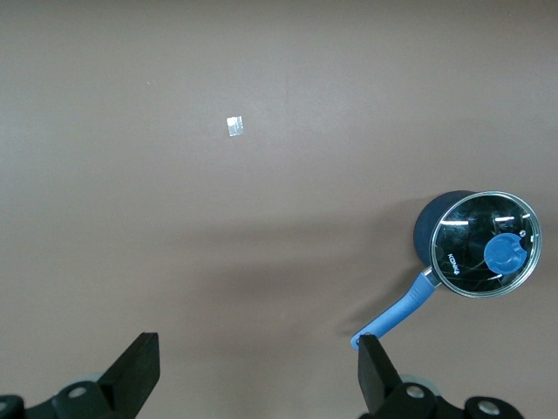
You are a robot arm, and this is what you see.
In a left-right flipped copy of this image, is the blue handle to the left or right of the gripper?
Left
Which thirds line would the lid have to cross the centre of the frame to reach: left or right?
Left
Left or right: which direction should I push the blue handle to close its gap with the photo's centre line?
Left
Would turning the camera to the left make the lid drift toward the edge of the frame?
Yes
